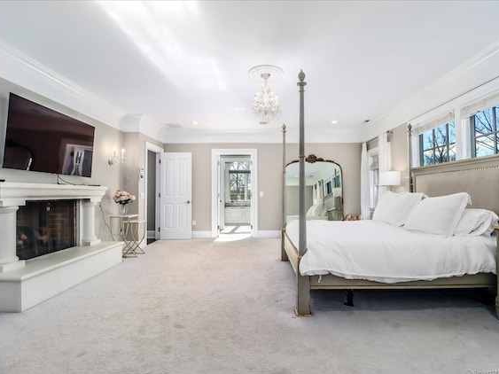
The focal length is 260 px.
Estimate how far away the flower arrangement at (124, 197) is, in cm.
448.4
